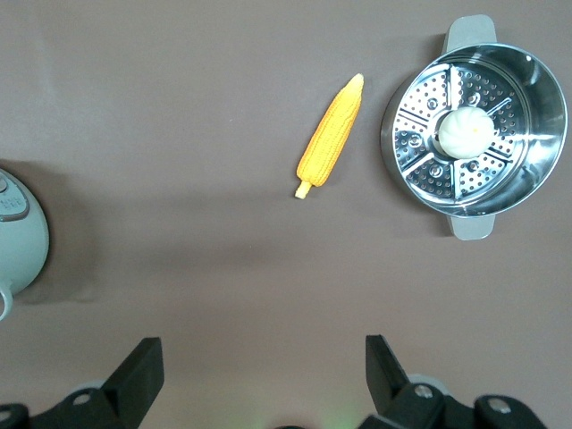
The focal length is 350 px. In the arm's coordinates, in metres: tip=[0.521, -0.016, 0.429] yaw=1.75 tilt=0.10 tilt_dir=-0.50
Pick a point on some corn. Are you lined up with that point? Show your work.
Corn: pixel (318, 160)
Going straight down, the gripper lands at: (295, 201)
Offset right in the picture ≈ 0.038 m
Offset up in the picture ≈ 0.070 m
Picture right, in the arm's axes = (cos(yaw), sin(yaw)) = (cos(1.75), sin(1.75)) = (-0.178, 0.984)
Picture up, in the arm's axes = (-sin(yaw), cos(yaw)) = (-0.984, -0.178)
Move = offset right × picture right + offset up × picture up = 0.038 × (-0.178, 0.984) + 0.070 × (-0.984, -0.178) = (-0.076, 0.025) m
Target = tip + move = (0.521, -0.016) + (-0.076, 0.025) = (0.445, 0.009) m
Distance to move = √((-0.076)² + 0.025²) = 0.080 m
Lined up (within 0.02 m)? 0.080 ≥ 0.02, so no
